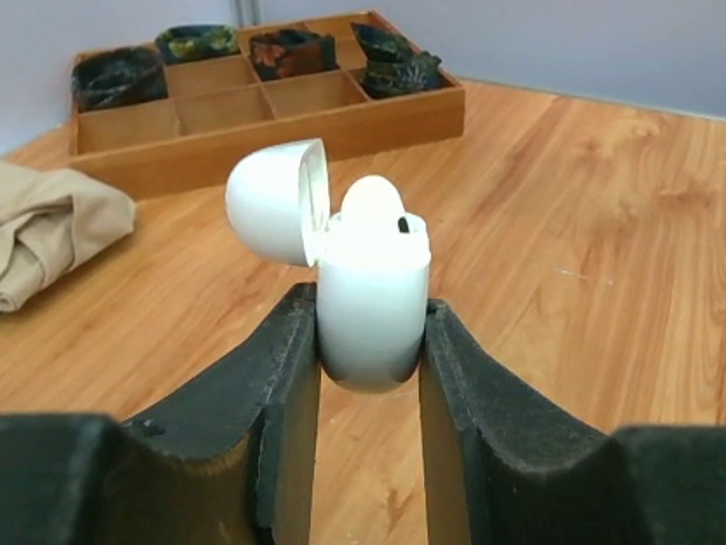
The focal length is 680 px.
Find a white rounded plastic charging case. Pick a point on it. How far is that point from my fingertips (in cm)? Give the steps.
Where the fingertips would meet: pixel (370, 306), depth ~ 14.9 cm
White rounded plastic charging case: pixel (372, 266), depth ~ 11.5 cm
Forward = object depth - fingertip depth = 11.5 - 14.9 = -3.4 cm
Right of the fingertips ~ 0.1 cm
Down from the fingertips ~ -1.1 cm
Total distance = sqrt(forward**2 + right**2 + down**2) = sqrt((-3.4)**2 + 0.1**2 + (-1.1)**2) = 3.6 cm
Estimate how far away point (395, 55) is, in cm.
62.9
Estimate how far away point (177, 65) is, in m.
0.696
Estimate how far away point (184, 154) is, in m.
0.566
